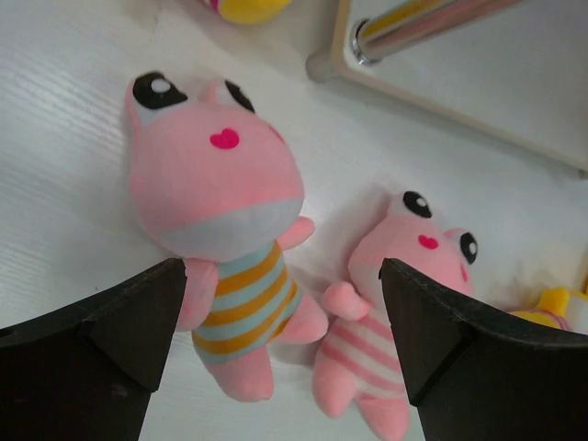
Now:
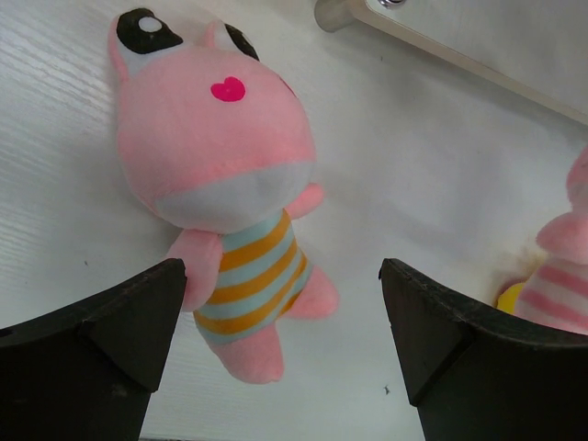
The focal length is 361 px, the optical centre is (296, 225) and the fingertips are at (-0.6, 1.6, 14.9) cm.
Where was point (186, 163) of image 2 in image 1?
[187, 201]
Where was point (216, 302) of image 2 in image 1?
[211, 324]
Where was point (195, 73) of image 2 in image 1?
[196, 126]
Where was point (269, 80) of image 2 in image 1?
[261, 130]
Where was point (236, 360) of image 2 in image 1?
[229, 379]
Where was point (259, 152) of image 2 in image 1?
[251, 192]
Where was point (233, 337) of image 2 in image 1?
[227, 357]
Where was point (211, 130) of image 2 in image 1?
[209, 173]
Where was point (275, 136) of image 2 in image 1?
[265, 177]
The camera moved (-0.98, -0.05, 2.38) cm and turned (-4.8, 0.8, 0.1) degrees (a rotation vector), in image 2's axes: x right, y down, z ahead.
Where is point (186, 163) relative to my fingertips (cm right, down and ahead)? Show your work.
Same point in image 1: (187, 201)
Lens distortion: small
Without the rotation = (187, 201) rotated by (4.8, -0.8, -0.1) degrees = (180, 170)
Disparity in y = 170 − 163 = 7 px, too small to triangulate
Depth by eye ≈ 15.3 cm
Right of the camera = (x − centre x) × depth ÷ focal length = (186 − 296) × 15.3 ÷ 361 = -4.7 cm
Down from the camera = (y − centre y) × depth ÷ focal length = (163 − 225) × 15.3 ÷ 361 = -2.6 cm
From the fingertips = (right, down, depth) − fingertips = (-4.7, -2.6, 15.3) − (-0.6, 1.6, 14.9) = (-4.1, -4.2, 0.4) cm
Between the fingers? no
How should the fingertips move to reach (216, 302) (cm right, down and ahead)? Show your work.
Same point in image 1: (211, 324)
Lens distortion: small
Without the rotation = (211, 324) rotated by (4.8, -0.8, -0.1) degrees = (207, 293)
Disparity in x = 207 − 216 = -9 px, too small to triangulate
Depth by eye ≈ 19.3 cm
Right of the camera = (x − centre x) × depth ÷ focal length = (216 − 296) × 19.3 ÷ 361 = -4.3 cm
Down from the camera = (y − centre y) × depth ÷ focal length = (302 − 225) × 19.3 ÷ 361 = 4.1 cm
From the fingertips = (right, down, depth) − fingertips = (-4.3, 4.1, 19.3) − (-0.6, 1.6, 14.9) = (-3.7, 2.5, 4.4) cm
Between the fingers? no
